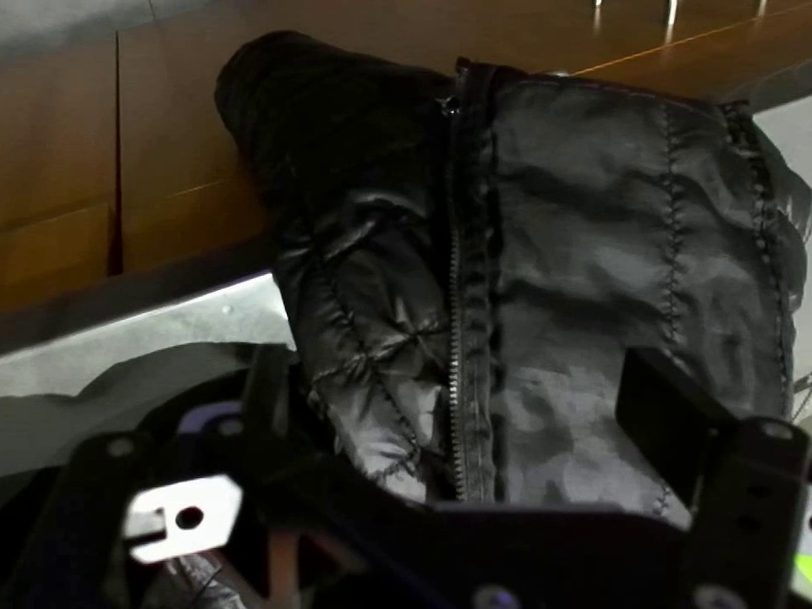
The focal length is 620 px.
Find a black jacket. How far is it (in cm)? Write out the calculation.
Pixel: (534, 221)
Edges: (281, 254), (793, 335)
Apparent size = √((793 - 281)² + (335 - 254)²) = 518 px
Real size ≈ 22.8 cm
Depth = focal length × real size / apparent size = 620 × 22.8 / 518 = 27.3 cm
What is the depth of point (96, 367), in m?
0.28
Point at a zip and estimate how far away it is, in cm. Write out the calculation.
Pixel: (452, 104)
Edges: (453, 481), (454, 79)
Apparent size = √((454 - 453)² + (481 - 79)²) = 402 px
Real size ≈ 19.4 cm
Depth = focal length × real size / apparent size = 620 × 19.4 / 402 = 29.9 cm
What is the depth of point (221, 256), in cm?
30.2
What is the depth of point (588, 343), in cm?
25.9
